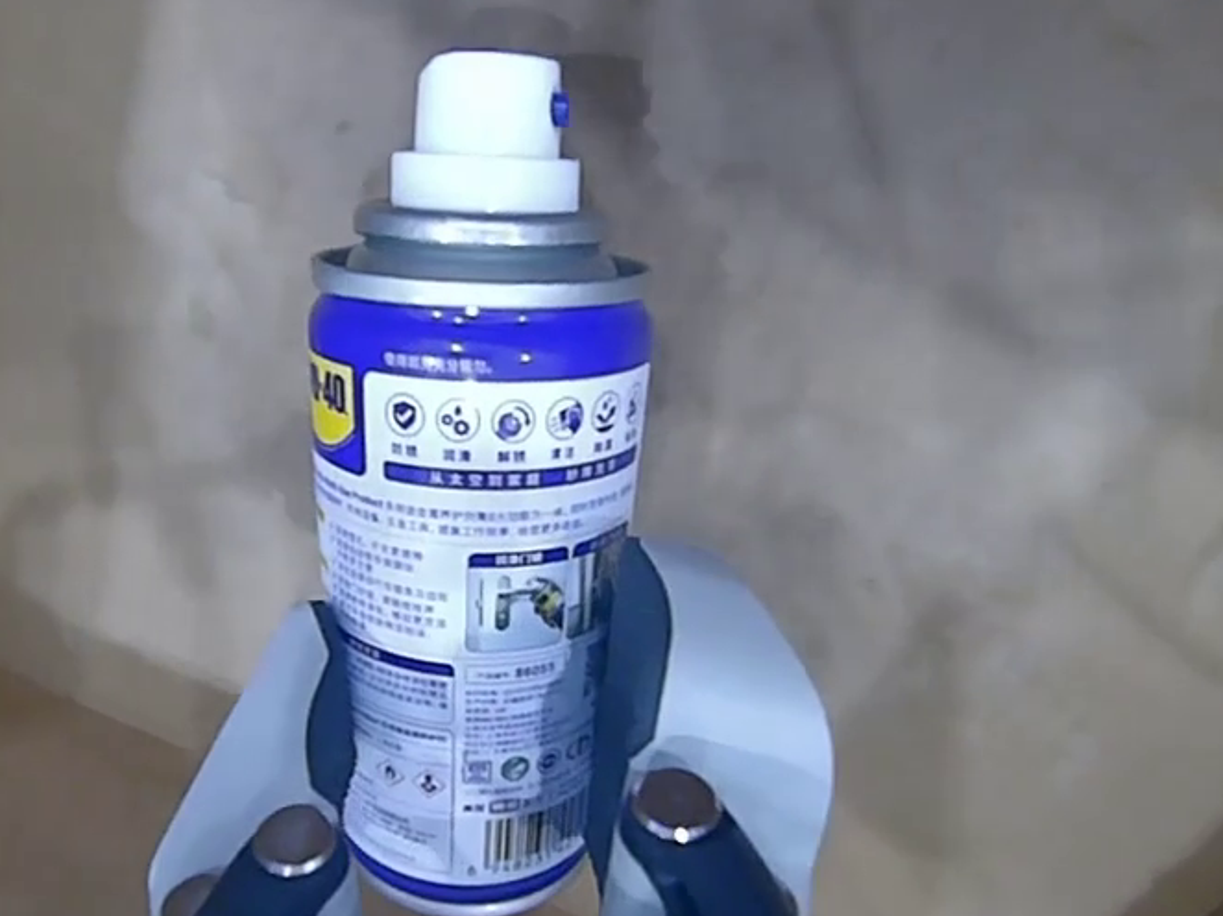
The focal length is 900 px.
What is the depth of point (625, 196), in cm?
13.1
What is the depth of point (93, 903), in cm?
16.0
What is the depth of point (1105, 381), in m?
0.133
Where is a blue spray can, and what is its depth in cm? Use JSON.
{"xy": [475, 427], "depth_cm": 9.6}
